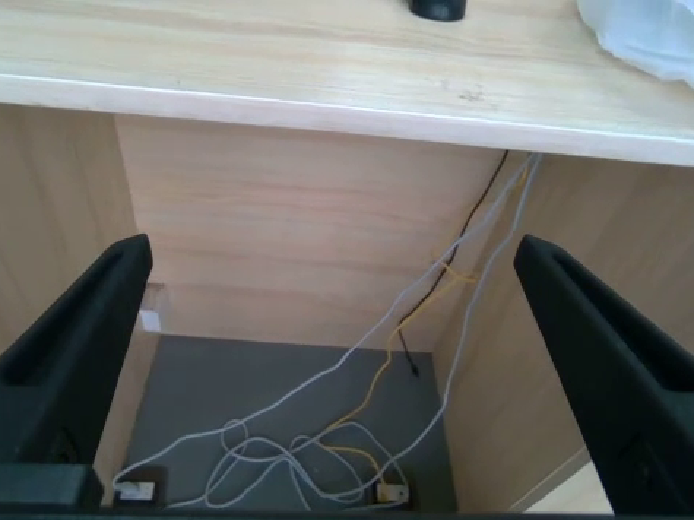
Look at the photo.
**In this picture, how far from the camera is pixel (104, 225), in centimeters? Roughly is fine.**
81 cm

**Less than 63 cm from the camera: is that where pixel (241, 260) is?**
no

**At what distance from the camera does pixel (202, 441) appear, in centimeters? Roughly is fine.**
112 cm

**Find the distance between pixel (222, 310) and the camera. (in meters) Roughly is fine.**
1.21 m

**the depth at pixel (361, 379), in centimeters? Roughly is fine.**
127 cm

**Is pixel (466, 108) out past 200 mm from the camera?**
yes

